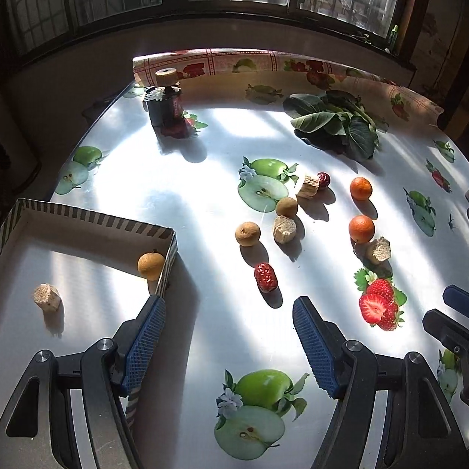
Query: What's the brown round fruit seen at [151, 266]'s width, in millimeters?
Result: 24 millimeters.
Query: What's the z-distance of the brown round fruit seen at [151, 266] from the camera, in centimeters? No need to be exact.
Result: 19 centimeters.
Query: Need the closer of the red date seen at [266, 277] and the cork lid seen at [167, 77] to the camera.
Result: The red date.
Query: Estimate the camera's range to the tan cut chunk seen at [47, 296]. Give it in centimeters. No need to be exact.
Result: 17 centimeters.
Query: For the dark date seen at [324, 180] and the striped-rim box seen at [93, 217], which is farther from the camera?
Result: The dark date.
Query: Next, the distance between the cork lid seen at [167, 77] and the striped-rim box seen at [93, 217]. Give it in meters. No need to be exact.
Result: 0.23 meters.
